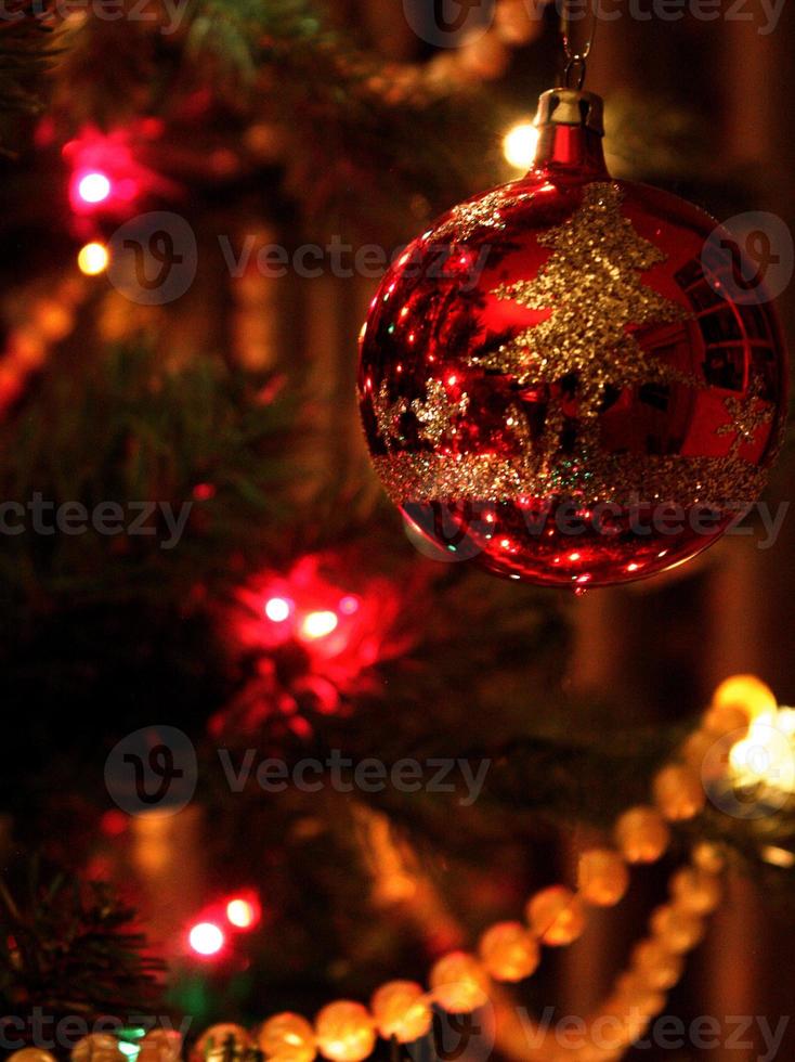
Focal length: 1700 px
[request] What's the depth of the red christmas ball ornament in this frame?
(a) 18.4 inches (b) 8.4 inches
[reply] (b) 8.4 inches
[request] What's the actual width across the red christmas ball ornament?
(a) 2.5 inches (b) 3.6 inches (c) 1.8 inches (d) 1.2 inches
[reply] (a) 2.5 inches
